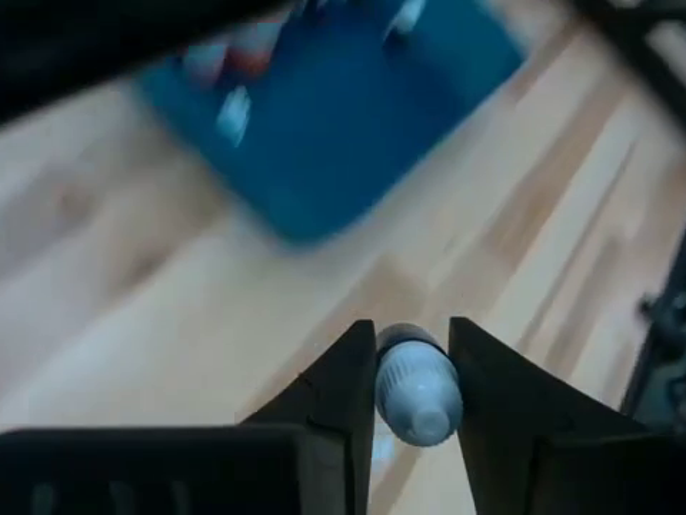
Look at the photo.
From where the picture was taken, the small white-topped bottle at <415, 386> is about 8.5 centimeters away.
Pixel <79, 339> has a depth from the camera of 24.2 centimeters.
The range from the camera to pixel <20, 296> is 23.9 centimeters.
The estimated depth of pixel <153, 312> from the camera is 25.9 centimeters.
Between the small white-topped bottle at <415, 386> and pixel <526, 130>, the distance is 40.9 centimeters.
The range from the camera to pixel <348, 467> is 6.7 centimeters.
